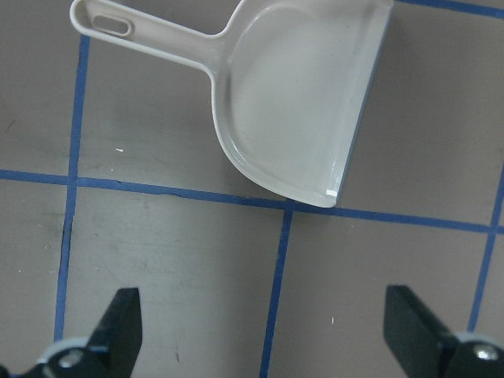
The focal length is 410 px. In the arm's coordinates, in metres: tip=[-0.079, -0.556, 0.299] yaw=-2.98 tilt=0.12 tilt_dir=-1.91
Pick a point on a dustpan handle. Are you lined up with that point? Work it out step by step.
Dustpan handle: at (99, 17)
Spot straight below the gripper: (234, 198)
Offset right in the image ≈ -0.123 m
Offset up in the image ≈ 0.175 m
Image right, in the arm's axes = (cos(yaw), sin(yaw)) = (cos(-2.98), sin(-2.98)) = (-0.987, -0.161)
Image up, in the arm's axes = (-sin(yaw), cos(yaw)) = (0.161, -0.987)
Move = offset right · image right + offset up · image up = -0.123 · (-0.987, -0.161) + 0.175 · (0.161, -0.987) = (0.150, -0.153) m
Goal = tip + move = (-0.079, -0.556) + (0.150, -0.153) = (0.071, -0.709) m
Distance to move = √(0.150² + (-0.153)²) = 0.214 m
Lined up (within 0.02 m)? 0.214 ≥ 0.02, so no
